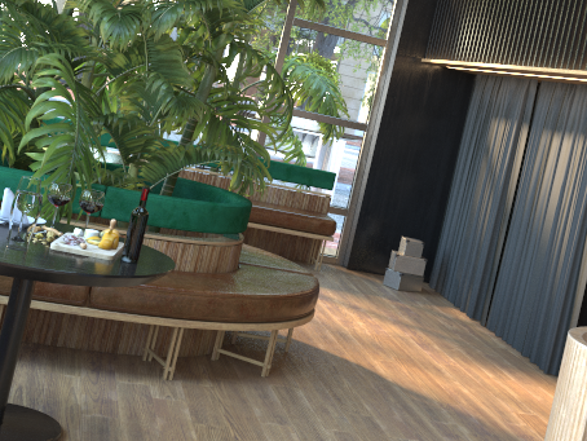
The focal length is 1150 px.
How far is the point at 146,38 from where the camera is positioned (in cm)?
651

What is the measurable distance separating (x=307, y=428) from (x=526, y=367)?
2804 mm

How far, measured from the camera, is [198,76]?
734 cm

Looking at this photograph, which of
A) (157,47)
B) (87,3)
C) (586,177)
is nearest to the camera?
(87,3)

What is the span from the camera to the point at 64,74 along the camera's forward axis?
600 cm

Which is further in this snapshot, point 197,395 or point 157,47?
point 157,47

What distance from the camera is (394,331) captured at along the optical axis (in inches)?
328

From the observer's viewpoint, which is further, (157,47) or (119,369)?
(157,47)

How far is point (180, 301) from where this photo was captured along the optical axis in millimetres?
5869

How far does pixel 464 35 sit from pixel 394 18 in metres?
1.24

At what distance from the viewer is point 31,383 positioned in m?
5.55

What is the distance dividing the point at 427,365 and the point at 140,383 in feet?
7.36

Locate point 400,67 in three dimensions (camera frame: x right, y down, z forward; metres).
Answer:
(0.97, -1.40, 10.57)

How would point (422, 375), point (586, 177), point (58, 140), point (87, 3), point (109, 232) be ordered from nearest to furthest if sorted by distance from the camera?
point (109, 232) → point (58, 140) → point (87, 3) → point (422, 375) → point (586, 177)

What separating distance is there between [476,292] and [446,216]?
51.8 inches

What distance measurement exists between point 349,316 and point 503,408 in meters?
2.05

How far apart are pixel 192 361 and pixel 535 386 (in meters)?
2.35

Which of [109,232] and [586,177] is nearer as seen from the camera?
[109,232]

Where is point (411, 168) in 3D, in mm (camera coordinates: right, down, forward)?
(1096, -476, 10731)

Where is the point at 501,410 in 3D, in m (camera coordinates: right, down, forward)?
(1.19, 1.09, 6.65)

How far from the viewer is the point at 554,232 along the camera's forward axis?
821 centimetres

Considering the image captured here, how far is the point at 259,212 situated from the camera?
10.1 m

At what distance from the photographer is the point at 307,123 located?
35.2 ft
